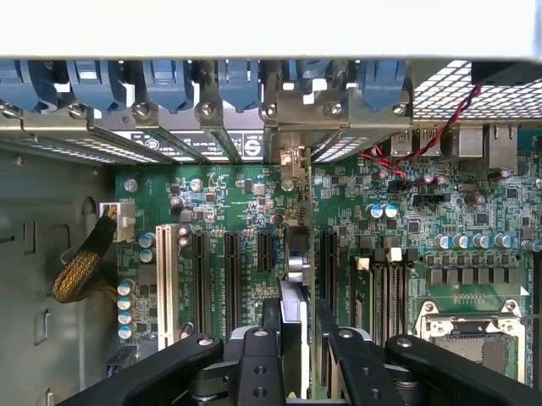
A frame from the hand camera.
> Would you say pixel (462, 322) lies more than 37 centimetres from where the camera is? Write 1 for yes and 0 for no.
0
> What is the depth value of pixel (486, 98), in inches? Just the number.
5.3
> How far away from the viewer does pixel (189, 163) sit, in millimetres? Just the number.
212
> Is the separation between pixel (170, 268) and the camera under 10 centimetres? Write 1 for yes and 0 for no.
0
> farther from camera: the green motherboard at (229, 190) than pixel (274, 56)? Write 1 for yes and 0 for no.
1
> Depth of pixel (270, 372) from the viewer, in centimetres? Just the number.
8.3
